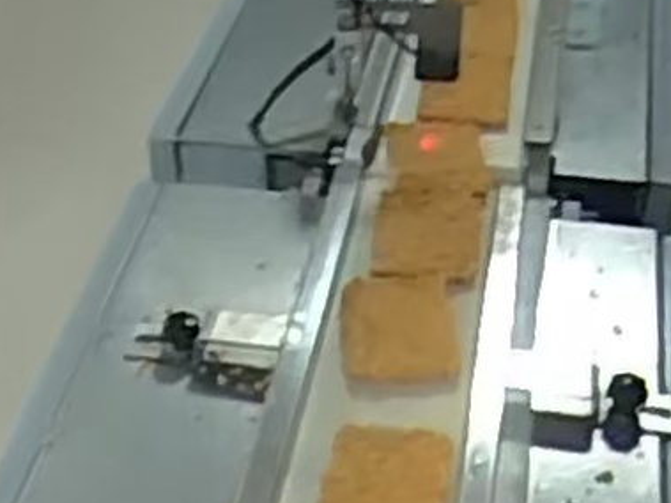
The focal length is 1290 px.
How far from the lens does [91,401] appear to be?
761 millimetres

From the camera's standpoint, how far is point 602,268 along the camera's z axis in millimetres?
840

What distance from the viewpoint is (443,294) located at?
822 millimetres

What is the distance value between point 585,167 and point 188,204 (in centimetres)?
28.0

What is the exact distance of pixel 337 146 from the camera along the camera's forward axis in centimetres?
95.5

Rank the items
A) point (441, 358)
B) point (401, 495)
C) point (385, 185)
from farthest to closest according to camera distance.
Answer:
point (385, 185) > point (441, 358) > point (401, 495)

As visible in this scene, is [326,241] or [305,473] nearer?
[305,473]

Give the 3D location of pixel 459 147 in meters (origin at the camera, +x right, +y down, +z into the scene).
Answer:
(0.089, -0.074, 0.934)

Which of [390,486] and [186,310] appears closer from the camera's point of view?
[390,486]

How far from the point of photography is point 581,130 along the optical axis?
3.083 ft

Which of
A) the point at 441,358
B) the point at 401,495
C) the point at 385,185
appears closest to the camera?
the point at 401,495

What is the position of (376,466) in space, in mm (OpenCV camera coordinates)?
(22, 119, 706)

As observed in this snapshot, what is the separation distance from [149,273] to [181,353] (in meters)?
0.079

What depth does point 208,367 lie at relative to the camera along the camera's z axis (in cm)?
77.5

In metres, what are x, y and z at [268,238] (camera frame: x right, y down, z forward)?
(-0.046, -0.009, 0.872)

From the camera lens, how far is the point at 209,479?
2.318ft

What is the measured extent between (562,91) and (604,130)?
46mm

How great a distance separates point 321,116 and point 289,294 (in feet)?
0.623

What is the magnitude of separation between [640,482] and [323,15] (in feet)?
2.084

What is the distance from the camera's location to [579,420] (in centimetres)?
73.8

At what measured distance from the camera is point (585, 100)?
0.973 m

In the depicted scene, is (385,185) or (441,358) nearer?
(441,358)
